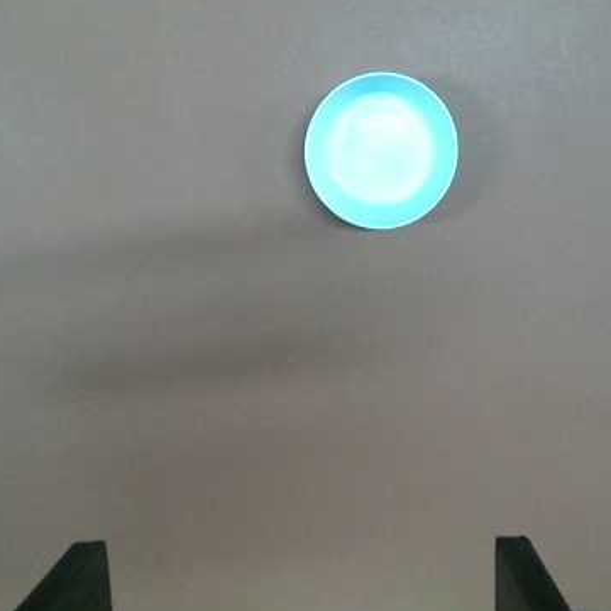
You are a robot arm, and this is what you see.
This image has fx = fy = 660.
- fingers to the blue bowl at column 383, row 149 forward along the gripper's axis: 0.402m.
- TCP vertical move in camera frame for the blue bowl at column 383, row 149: Up.
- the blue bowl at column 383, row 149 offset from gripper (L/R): Right 0.046m.
